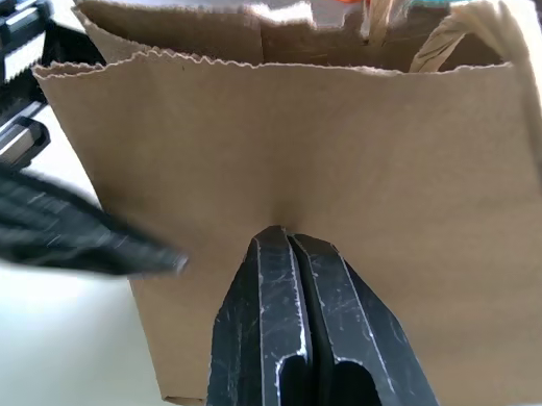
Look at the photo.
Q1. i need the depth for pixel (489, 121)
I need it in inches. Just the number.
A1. 3.0

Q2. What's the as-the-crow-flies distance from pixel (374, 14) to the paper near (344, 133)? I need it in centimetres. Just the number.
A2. 2.4

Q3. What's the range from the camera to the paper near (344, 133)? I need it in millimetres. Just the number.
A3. 81

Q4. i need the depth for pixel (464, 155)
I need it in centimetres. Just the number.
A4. 8.2

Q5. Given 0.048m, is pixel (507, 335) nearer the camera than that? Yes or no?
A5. no

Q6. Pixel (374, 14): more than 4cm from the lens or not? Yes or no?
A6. yes

